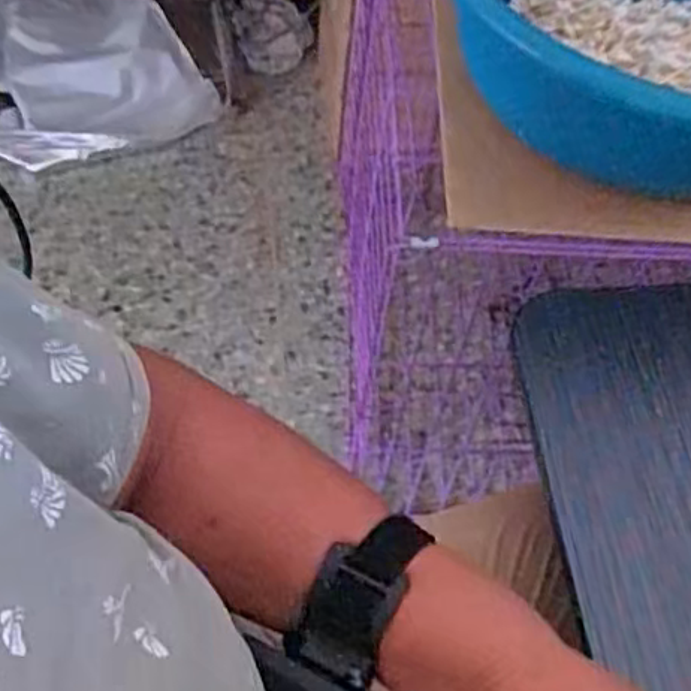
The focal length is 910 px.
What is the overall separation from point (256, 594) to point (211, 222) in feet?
3.19

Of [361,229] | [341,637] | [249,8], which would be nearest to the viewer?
[341,637]

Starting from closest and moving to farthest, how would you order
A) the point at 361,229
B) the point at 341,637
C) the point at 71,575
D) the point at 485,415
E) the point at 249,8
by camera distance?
the point at 71,575
the point at 341,637
the point at 485,415
the point at 361,229
the point at 249,8

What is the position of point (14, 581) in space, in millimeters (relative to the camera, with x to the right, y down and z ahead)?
(-85, 60, 227)

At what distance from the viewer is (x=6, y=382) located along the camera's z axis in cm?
26.3

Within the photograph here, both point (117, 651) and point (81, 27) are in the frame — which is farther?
point (81, 27)

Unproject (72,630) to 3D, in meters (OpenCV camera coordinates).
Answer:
(-0.074, 0.078, 0.243)

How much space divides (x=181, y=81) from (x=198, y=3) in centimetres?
14.2

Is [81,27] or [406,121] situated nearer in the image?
[406,121]

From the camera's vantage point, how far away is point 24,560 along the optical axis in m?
0.23

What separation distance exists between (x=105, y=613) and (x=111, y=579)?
1.2 centimetres

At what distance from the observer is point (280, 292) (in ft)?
4.05

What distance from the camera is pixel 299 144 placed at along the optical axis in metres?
1.34

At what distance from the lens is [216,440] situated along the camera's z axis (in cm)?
39.7

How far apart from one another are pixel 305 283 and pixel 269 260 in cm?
6.5

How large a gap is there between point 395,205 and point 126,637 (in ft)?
3.43

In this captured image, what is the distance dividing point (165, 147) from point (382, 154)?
1.072 ft

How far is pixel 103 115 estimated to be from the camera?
1.38 metres

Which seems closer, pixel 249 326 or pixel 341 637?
pixel 341 637

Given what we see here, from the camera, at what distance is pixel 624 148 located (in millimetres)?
624

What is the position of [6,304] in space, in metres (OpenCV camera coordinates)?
(-0.105, -0.013, 0.275)

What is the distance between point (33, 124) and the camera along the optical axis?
1.34 metres

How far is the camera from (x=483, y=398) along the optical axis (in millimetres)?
1138
